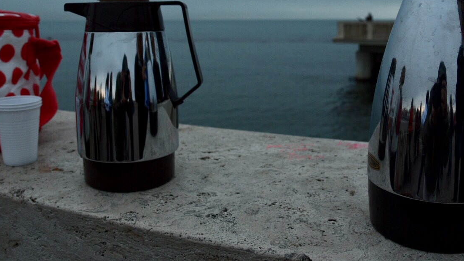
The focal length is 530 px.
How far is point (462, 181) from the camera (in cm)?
48.2
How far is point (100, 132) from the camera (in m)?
0.61
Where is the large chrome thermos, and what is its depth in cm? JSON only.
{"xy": [446, 112], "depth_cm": 48.1}
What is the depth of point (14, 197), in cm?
63.2
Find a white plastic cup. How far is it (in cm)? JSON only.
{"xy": [18, 127], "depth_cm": 72.6}
